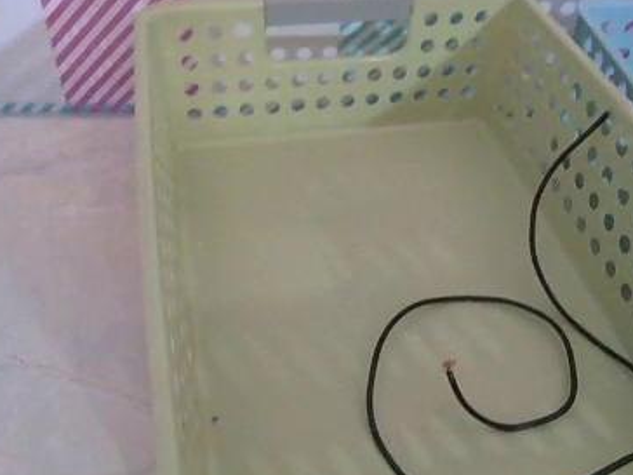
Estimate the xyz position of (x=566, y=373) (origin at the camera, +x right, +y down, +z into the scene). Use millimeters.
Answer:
(109, 59, 293)

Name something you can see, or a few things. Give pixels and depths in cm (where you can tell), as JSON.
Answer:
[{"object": "black cable", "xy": [454, 385]}, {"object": "green basket", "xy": [155, 287], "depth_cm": 21.5}]

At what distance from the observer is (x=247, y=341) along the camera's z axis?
0.980ft

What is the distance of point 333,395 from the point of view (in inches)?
11.06

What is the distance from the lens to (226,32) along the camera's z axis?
35.8 centimetres

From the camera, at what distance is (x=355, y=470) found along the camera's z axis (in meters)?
0.257

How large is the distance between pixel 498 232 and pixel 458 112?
0.097 meters

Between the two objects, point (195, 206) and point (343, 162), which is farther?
point (343, 162)

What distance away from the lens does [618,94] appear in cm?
30.6

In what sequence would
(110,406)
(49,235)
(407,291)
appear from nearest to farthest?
(110,406) < (407,291) < (49,235)

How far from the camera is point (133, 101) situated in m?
0.451

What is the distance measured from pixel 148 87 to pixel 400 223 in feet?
0.466

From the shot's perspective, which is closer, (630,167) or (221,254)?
(630,167)

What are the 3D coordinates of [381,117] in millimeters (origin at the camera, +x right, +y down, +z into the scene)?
(39, -71, 411)

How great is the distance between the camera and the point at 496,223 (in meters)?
0.359

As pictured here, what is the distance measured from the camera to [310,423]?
27.1 cm

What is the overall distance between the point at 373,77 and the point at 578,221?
0.460 ft

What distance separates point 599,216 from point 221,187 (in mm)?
192
